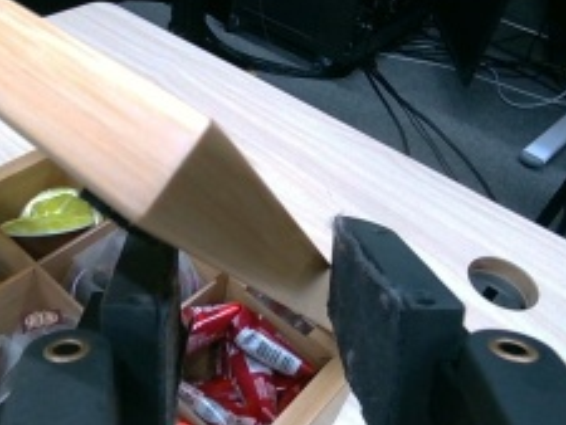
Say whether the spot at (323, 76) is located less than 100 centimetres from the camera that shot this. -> no
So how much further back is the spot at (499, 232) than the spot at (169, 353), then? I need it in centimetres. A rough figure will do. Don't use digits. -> thirty-nine centimetres
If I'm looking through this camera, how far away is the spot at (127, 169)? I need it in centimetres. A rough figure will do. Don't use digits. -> six centimetres
